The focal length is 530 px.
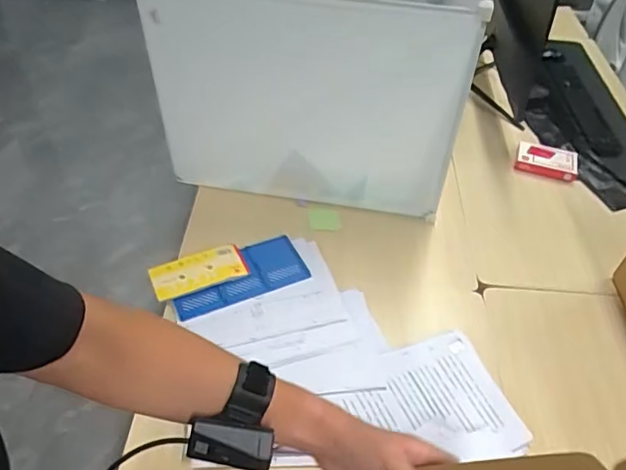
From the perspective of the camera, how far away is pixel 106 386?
0.447 metres

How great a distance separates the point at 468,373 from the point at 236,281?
457 millimetres

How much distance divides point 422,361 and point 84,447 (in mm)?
1126

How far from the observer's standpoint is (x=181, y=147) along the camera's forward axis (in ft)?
3.788

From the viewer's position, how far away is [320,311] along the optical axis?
97.4 centimetres

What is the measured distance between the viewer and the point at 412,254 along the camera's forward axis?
111.5cm

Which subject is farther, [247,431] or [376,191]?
[376,191]

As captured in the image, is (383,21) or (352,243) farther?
(352,243)

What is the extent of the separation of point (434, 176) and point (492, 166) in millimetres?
306

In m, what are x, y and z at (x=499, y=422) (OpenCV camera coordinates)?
(0.302, 0.303, 0.837)

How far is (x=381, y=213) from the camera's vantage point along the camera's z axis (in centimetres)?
116.2

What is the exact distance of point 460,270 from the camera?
1.100 m

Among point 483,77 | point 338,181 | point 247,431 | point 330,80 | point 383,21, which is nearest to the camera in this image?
point 247,431

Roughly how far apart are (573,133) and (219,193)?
0.953 metres

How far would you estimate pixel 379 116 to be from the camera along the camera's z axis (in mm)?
1030

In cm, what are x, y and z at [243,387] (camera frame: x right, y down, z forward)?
(-6.2, 13.8, 47.6)

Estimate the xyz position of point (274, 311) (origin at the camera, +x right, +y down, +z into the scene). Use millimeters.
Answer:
(-70, 140, 972)

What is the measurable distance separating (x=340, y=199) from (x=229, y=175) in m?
0.251

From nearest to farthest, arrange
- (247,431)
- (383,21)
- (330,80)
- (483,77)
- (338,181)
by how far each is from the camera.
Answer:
1. (247,431)
2. (383,21)
3. (330,80)
4. (338,181)
5. (483,77)

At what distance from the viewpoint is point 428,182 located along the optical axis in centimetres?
108.9

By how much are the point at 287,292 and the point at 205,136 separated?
15.15 inches

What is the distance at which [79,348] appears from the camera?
433 mm

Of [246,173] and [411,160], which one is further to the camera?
[246,173]
